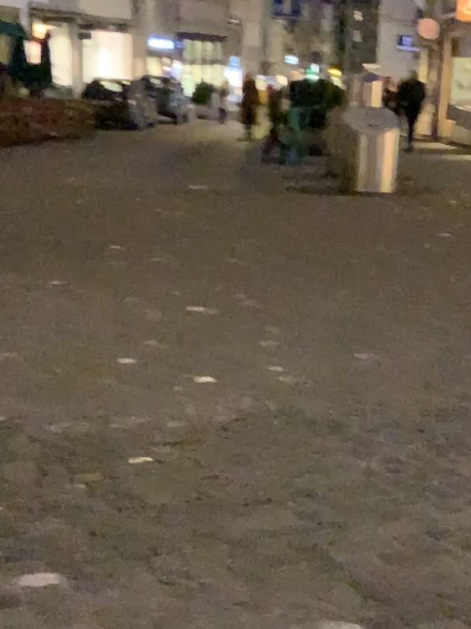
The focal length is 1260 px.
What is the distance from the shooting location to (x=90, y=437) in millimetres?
4418

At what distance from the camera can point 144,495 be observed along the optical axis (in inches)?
150

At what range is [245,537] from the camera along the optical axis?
11.3 ft

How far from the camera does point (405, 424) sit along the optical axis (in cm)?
452
